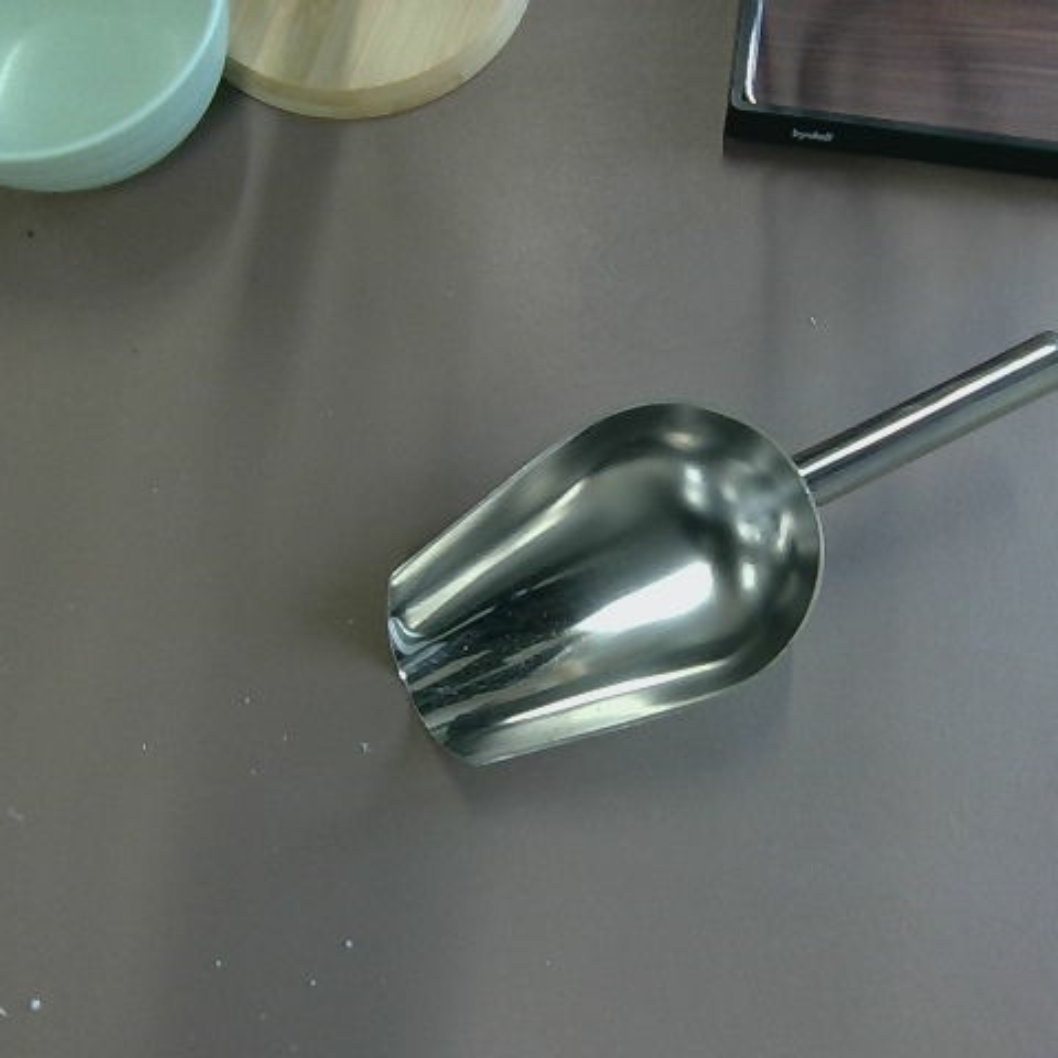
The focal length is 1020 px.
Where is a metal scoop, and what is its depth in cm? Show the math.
Position in the image: (638, 571)
Opposite edges: (681, 405), (794, 631)
Apparent size = sqrt((794 - 681)^2 + (631 - 405)^2) = 253 px
Real size: about 8.1 cm
Distance = focal length * real size / apparent size = 1020 * 8.1 / 253 = 32.7 cm
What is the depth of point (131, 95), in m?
0.396
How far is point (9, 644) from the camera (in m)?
0.356
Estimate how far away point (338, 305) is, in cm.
38.6
